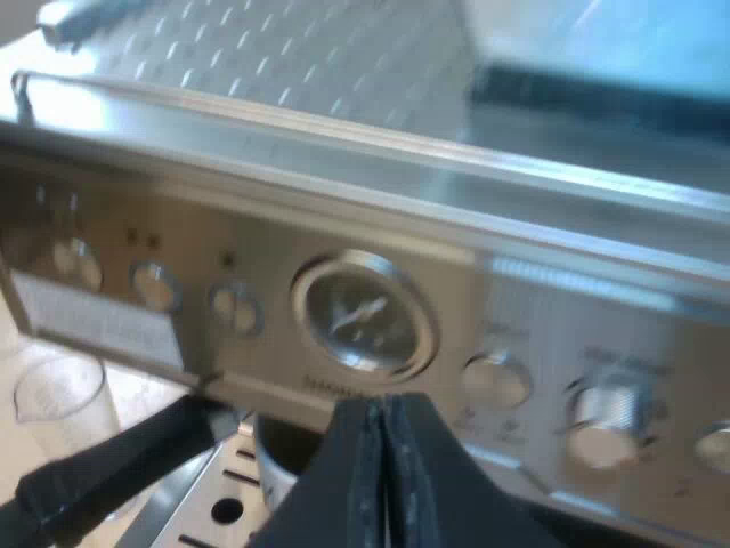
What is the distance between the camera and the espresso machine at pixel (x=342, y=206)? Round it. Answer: 18 centimeters.
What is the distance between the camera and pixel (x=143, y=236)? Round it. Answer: 22 centimeters.
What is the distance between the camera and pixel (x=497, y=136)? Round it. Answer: 20 centimeters.
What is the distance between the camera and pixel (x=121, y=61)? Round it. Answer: 24 centimeters.
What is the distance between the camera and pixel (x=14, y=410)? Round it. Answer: 40 centimeters.
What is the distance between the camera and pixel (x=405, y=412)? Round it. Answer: 10 centimeters.
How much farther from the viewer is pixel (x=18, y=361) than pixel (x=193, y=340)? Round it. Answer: 34 centimeters.
